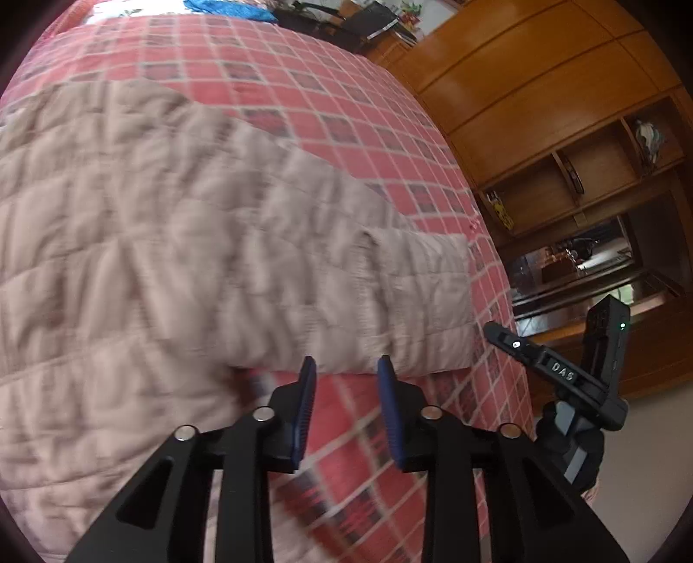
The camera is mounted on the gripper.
Question: Point to the big tan puffy coat, then give the depth in millimeters.
Answer: (151,241), 124 millimetres

Question: how far is the spot at (440,138) from the bed at (346,112) in real life
Use millimeters. Roughly is fine.
Answer: 280

